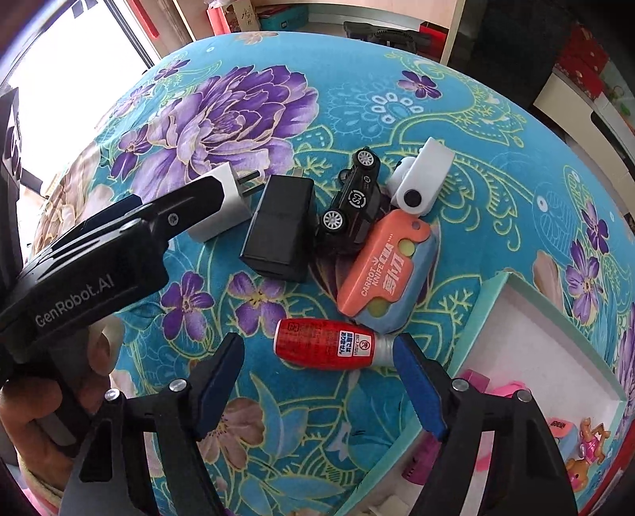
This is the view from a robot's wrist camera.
**How far is the bedspread at column 357, row 99 from where the picture was taken? Answer in a sentence.**
I'd estimate 6.7 in.

**Please tell me the depth of the spot at column 181, row 272 as seen from the camera. Tell me briefly.**
Close to 6.0 in.

**Which of these two is further from the camera: the spot at column 264, row 261, the spot at column 266, row 66? Answer in a sentence.**
That would be the spot at column 266, row 66.

**Does the spot at column 467, row 351 lie farther from the camera than the spot at column 416, row 299?**
no

**Range to the spot at column 397, row 318? Answer in a sentence.**
Its depth is about 4.9 in.

**Report the point-to-point distance between the spot at column 467, row 351 and the bedspread at column 357, row 99. Tell me briefly.**
About 8.1 in, straight-line.

**Estimate depth: the spot at column 264, row 204. Tell me briefly.**
Close to 4.8 in.

